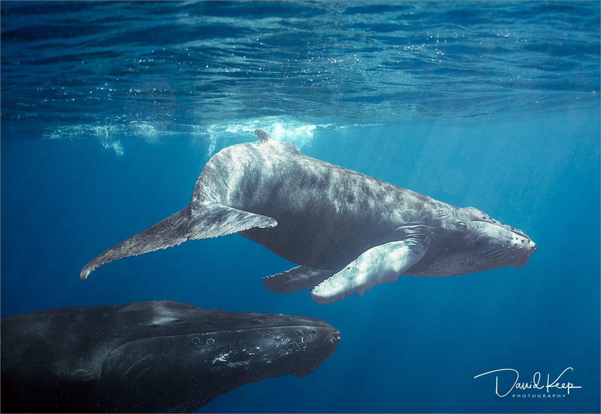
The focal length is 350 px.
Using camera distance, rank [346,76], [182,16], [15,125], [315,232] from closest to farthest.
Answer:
[315,232]
[182,16]
[346,76]
[15,125]

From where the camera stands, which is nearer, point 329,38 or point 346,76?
point 329,38

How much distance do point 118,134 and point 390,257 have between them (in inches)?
1569

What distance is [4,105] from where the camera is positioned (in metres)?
21.8

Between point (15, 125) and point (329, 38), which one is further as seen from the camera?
point (15, 125)

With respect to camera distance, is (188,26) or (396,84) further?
(396,84)

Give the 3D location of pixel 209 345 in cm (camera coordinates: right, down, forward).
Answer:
(-120, 183, 461)

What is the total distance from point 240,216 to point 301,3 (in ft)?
25.9

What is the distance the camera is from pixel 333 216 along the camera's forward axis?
18.0 ft

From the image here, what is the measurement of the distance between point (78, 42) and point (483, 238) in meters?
13.7

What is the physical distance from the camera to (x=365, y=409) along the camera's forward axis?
3094 centimetres

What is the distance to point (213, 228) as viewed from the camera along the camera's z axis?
4070 millimetres

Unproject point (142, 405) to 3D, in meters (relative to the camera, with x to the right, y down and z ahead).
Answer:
(-2.02, 2.53, 4.46)

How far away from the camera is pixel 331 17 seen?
1062cm

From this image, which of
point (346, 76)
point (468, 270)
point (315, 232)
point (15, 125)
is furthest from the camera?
point (15, 125)

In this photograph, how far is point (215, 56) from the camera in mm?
13641

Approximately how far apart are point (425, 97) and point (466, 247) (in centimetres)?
1855

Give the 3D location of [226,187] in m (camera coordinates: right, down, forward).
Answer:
(-1.01, -0.27, 4.77)

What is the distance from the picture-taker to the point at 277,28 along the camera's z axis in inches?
445

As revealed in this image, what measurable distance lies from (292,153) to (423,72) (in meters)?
13.6

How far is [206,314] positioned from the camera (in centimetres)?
532

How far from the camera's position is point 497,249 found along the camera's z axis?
599 cm

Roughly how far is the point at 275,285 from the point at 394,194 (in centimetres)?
295
